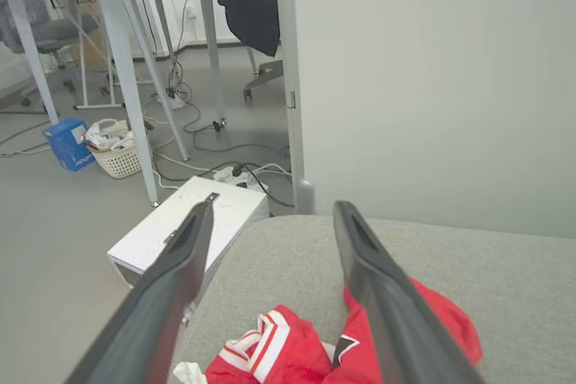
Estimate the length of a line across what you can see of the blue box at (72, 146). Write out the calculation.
Real size ≈ 20.8 cm
Edge pixels: (60, 122), (83, 166)
Size in the image = sqrt((83 - 60)^2 + (166 - 122)^2) = 50 px
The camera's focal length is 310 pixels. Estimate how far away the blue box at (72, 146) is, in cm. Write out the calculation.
Distance from the camera = focal length * real size / size in the image = 310 * 20.8 / 50 = 129.0 cm
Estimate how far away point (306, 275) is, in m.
0.369
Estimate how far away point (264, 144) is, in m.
1.365
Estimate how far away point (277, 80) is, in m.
2.003
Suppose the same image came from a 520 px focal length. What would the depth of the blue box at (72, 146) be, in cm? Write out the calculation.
Distance from the camera = focal length * real size / size in the image = 520 * 20.8 / 50 = 216.3 cm
